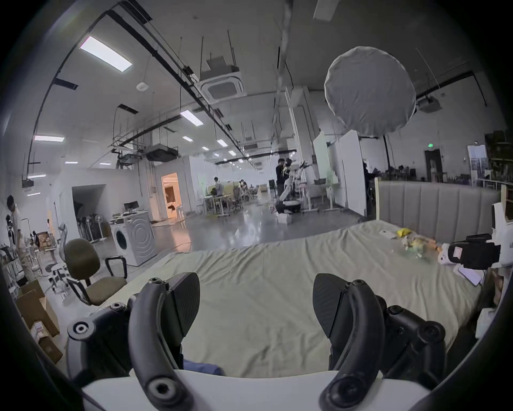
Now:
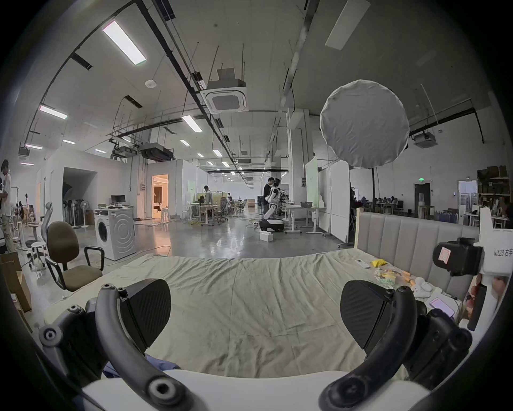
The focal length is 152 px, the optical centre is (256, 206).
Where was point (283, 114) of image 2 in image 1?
[282, 94]
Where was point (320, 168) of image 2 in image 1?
[328, 143]
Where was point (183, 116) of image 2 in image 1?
[182, 112]
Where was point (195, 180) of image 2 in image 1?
[205, 173]
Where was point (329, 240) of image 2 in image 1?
[347, 216]
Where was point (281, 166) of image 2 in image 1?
[288, 147]
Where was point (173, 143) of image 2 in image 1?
[176, 141]
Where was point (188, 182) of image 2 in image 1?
[198, 177]
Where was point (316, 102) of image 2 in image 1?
[313, 76]
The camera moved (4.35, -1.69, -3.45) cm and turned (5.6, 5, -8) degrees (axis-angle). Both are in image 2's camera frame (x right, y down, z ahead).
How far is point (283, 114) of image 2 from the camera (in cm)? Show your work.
Same point in image 1: (282, 94)
Lens distortion: too large to triangulate
Depth by eye ≈ 617.1 cm
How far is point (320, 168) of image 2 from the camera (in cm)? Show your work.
Same point in image 1: (328, 143)
Lens distortion: too large to triangulate
Depth by eye ≈ 435.5 cm
